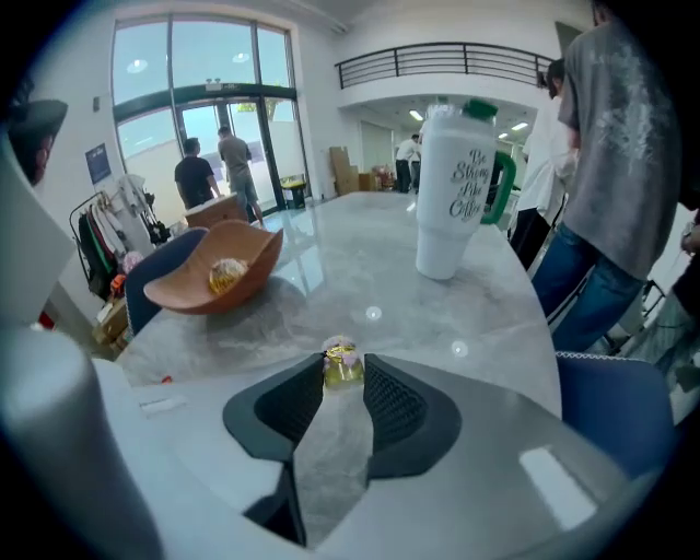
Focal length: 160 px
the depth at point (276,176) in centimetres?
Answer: approx. 306 centimeters
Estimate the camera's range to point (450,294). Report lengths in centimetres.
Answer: approx. 23 centimeters
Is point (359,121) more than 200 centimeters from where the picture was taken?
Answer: yes
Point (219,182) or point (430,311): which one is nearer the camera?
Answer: point (430,311)
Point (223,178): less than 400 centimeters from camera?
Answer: yes
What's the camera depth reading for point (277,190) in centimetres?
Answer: approx. 321 centimeters
